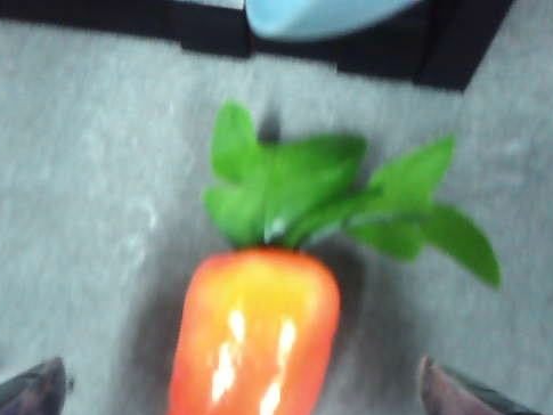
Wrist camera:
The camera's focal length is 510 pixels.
How much distance separates the camera from the carrot near (249,389)?
It's 120 mm away.
